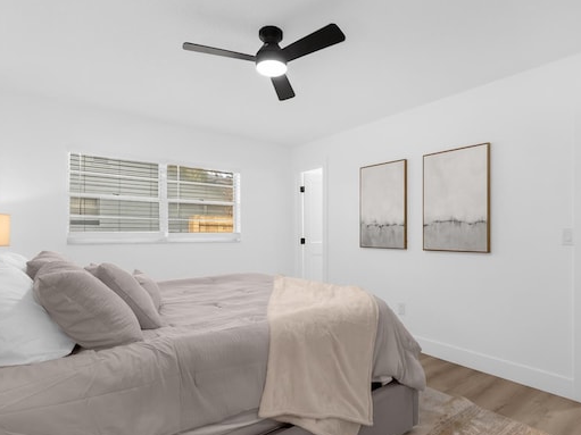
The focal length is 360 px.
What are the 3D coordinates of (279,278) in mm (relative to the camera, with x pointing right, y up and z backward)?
(-89, -524, -3067)

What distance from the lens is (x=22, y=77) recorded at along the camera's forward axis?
10.7 feet

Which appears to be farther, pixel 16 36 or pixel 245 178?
pixel 245 178

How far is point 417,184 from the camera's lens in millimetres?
3684

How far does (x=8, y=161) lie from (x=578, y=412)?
510 cm

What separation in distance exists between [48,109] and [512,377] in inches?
195

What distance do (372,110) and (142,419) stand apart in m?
3.47

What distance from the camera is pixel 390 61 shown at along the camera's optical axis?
274 centimetres

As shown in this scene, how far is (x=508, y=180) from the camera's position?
2931mm

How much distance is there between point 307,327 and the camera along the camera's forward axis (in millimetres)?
1759

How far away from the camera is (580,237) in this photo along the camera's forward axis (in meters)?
2.48

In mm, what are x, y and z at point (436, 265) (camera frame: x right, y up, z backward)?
(1455, -475, -3482)

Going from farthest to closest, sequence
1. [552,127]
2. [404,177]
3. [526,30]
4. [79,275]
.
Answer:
[404,177]
[552,127]
[526,30]
[79,275]

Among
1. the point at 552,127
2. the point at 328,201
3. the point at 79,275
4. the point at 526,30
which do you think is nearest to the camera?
the point at 79,275

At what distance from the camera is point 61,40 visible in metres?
2.59

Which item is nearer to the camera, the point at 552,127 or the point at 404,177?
the point at 552,127

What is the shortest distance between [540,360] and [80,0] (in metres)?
3.97

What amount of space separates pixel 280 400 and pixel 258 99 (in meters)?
2.84

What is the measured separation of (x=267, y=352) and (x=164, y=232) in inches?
128

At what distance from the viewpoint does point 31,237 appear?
3.67 meters

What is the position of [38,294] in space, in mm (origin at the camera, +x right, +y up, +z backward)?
(-975, -301, -1457)

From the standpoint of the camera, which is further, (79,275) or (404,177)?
(404,177)

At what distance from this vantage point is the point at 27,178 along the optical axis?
144 inches
